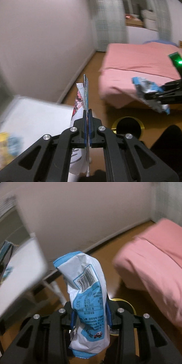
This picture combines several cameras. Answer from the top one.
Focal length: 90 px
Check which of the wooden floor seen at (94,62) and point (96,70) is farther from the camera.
The wooden floor seen at (94,62)
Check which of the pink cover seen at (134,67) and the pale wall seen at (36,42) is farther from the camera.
The pink cover
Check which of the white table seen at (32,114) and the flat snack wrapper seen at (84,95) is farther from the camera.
The white table
